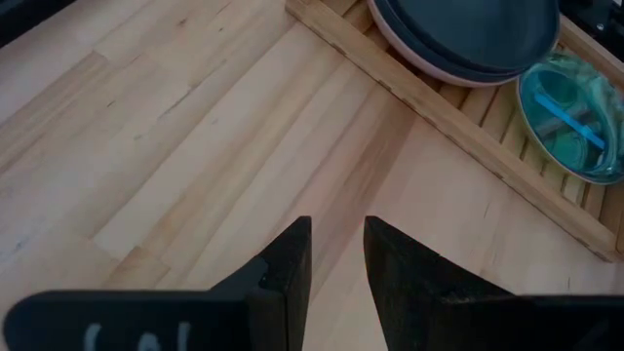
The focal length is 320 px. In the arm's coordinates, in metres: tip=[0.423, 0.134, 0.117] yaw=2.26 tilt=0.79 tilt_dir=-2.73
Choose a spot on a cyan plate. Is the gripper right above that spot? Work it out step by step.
Cyan plate: pixel (572, 115)
Spot straight below the gripper: (281, 273)
Error right in the picture ≈ 0.316 m
Error up in the picture ≈ 0.178 m
Picture right, in the arm's axes = (cos(yaw), sin(yaw)) = (cos(2.26), sin(2.26)) = (-0.636, 0.772)
Picture up, in the arm's axes = (-sin(yaw), cos(yaw)) = (-0.772, -0.636)
Move = error right · picture right + error up · picture up = 0.316 · (-0.636, 0.772) + 0.178 · (-0.772, -0.636) = (-0.338, 0.131) m
New position = tip + move = (0.423, 0.134) + (-0.338, 0.131) = (0.085, 0.265) m
Length of the move = √((-0.338)² + 0.131²) = 0.362 m
Lined up (within 0.02 m)? 0.362 ≥ 0.02, so no
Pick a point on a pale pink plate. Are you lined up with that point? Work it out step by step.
Pale pink plate: pixel (409, 59)
Spot straight below the gripper: (281, 273)
Error right in the picture ≈ 0.104 m
Error up in the picture ≈ 0.188 m
Picture right, in the arm's axes = (cos(yaw), sin(yaw)) = (cos(2.26), sin(2.26)) = (-0.636, 0.772)
Picture up, in the arm's axes = (-sin(yaw), cos(yaw)) = (-0.772, -0.636)
Move = error right · picture right + error up · picture up = 0.104 · (-0.636, 0.772) + 0.188 · (-0.772, -0.636) = (-0.211, -0.039) m
New position = tip + move = (0.423, 0.134) + (-0.211, -0.039) = (0.212, 0.095) m
Length of the move = √((-0.211)² + (-0.039)²) = 0.215 m
Lined up (within 0.02 m)? 0.215 ≥ 0.02, so no
